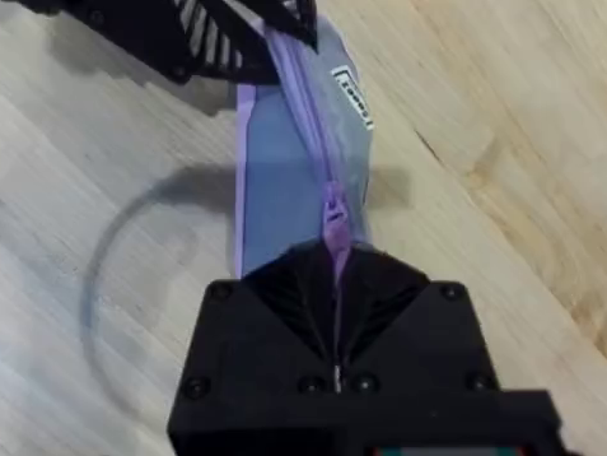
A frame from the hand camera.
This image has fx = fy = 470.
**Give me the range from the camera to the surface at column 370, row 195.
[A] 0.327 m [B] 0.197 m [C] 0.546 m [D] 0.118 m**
A

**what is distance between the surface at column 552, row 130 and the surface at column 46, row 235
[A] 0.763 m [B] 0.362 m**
B

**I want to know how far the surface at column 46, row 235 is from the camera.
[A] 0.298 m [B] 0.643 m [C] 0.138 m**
A

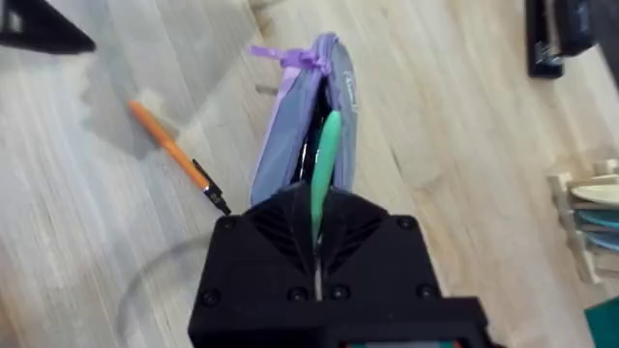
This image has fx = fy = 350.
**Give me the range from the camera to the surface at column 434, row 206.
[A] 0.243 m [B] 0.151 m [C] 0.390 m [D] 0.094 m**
C

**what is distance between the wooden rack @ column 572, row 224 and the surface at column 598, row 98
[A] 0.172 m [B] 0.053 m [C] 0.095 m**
A

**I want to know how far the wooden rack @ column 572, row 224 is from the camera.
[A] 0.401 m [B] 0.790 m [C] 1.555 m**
A

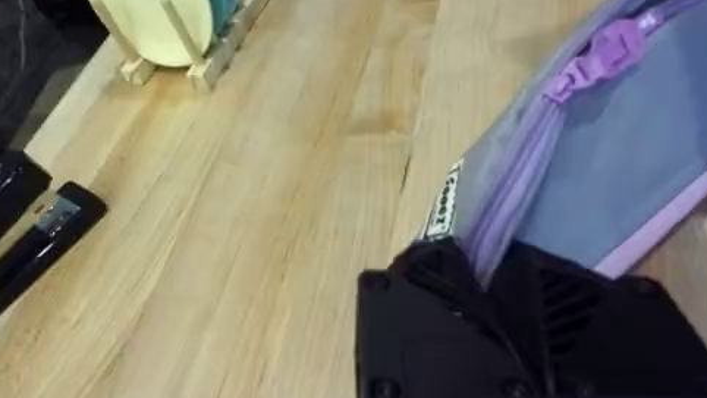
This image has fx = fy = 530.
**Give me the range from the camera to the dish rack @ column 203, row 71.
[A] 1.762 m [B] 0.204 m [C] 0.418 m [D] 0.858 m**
C

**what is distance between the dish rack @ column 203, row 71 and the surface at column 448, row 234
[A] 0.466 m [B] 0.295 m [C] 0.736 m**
B

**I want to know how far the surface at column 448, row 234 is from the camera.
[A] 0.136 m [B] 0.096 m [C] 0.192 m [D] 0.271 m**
C

